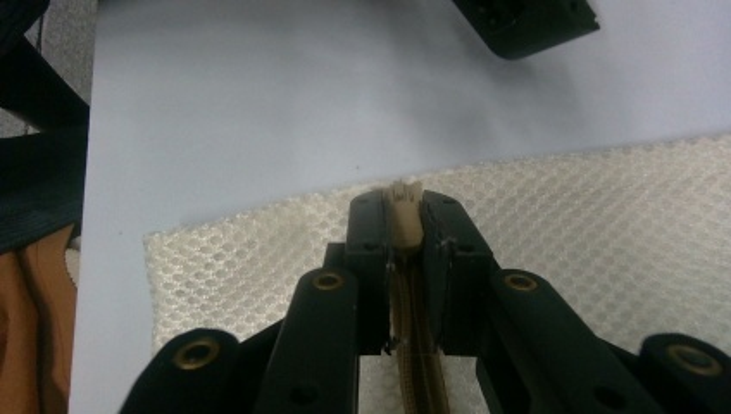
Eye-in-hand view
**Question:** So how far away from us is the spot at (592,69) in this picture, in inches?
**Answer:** Depth: 5.2 inches.

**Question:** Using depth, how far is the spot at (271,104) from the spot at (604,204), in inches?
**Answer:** Around 4.6 inches.

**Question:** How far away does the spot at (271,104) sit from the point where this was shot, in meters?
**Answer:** I'd say 0.140 meters.

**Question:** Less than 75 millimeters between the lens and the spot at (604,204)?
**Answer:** no

